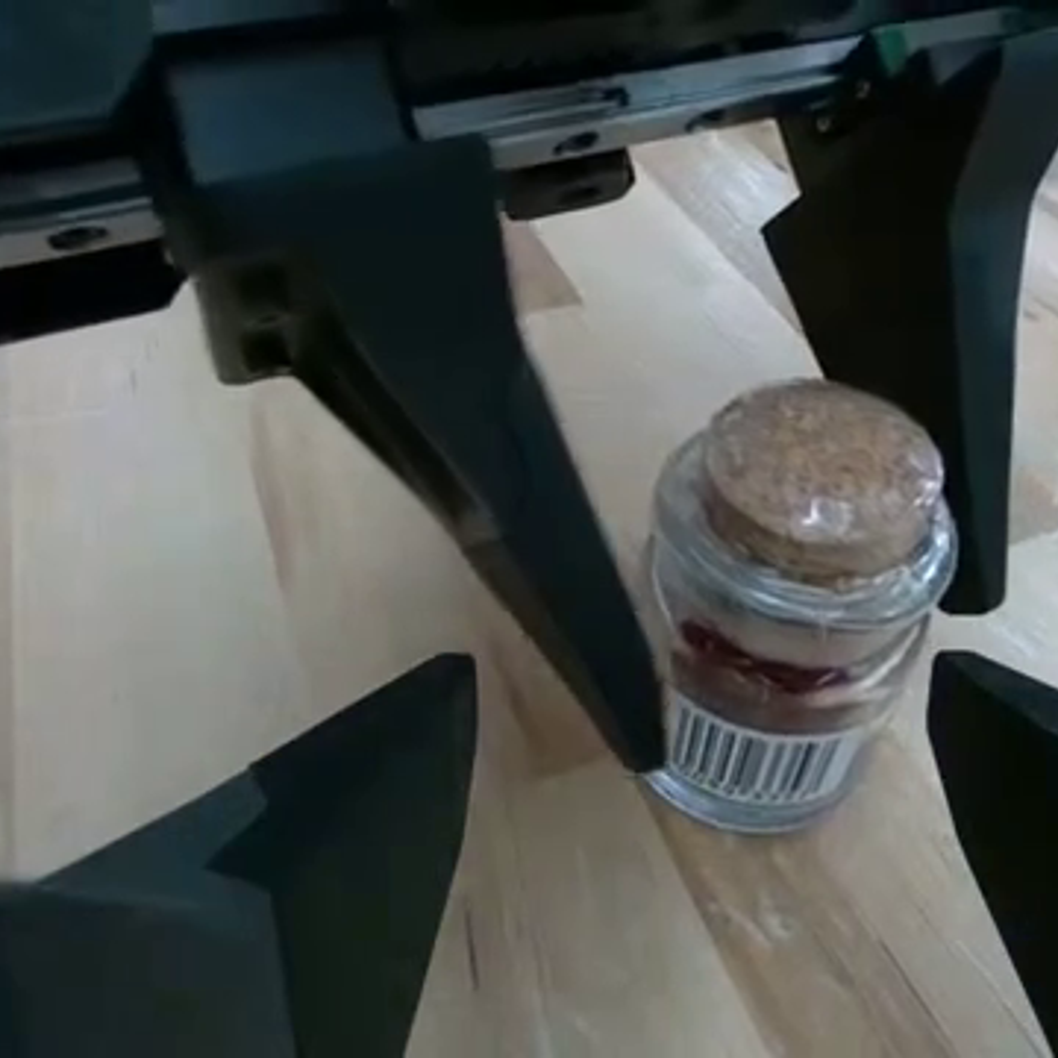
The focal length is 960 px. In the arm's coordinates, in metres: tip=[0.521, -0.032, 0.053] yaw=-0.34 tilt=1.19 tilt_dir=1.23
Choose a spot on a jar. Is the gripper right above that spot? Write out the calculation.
Jar: pixel (803, 542)
Going straight down, the gripper lands at: (695, 892)
Offset right in the picture ≈ 0.010 m
Offset up in the picture ≈ 0.011 m
Picture right, in the arm's axes = (cos(yaw), sin(yaw)) = (cos(-0.34), sin(-0.34)) = (0.943, -0.333)
Picture up, in the arm's axes = (-sin(yaw), cos(yaw)) = (0.333, 0.943)
Move = offset right × picture right + offset up × picture up = 0.010 × (0.943, -0.333) + 0.011 × (0.333, 0.943) = (0.013, 0.007) m
Goal = tip + move = (0.521, -0.032) + (0.013, 0.007) = (0.534, -0.025) m
Distance to move = √(0.013² + 0.007²) = 0.015 m
Lined up (within 0.02 m)? 0.015 < 0.02, so yes
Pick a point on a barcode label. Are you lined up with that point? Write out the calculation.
Barcode label: pixel (750, 765)
Going straight down, the gripper lands at: (695, 892)
Offset right in the picture ≈ 0.007 m
Offset up in the picture ≈ 0.008 m
Picture right, in the arm's axes = (cos(yaw), sin(yaw)) = (cos(-0.34), sin(-0.34)) = (0.943, -0.333)
Picture up, in the arm's axes = (-sin(yaw), cos(yaw)) = (0.333, 0.943)
Move = offset right × picture right + offset up × picture up = 0.007 × (0.943, -0.333) + 0.008 × (0.333, 0.943) = (0.009, 0.005) m
Goal = tip + move = (0.521, -0.032) + (0.009, 0.005) = (0.530, -0.027) m
Distance to move = √(0.009² + 0.005²) = 0.010 m
Lined up (within 0.02 m)? 0.010 < 0.02, so yes
